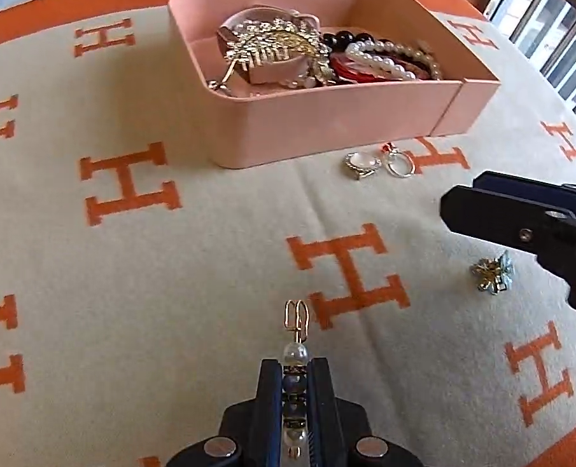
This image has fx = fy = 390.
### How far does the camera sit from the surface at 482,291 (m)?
0.184 m

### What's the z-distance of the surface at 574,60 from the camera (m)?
1.141 m

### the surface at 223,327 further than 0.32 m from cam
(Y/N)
N

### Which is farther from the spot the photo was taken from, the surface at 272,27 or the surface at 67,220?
the surface at 272,27

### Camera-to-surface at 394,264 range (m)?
0.183 m

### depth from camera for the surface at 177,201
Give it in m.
0.181 m

